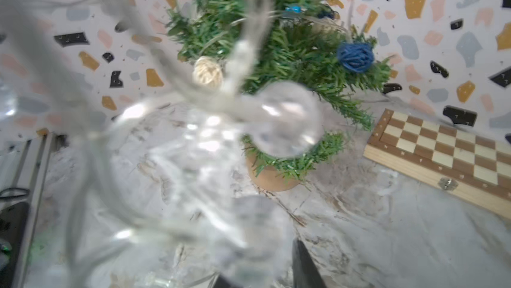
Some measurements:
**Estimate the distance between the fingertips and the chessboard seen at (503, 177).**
15.1 in.

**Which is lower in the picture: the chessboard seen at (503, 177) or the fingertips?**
The fingertips.

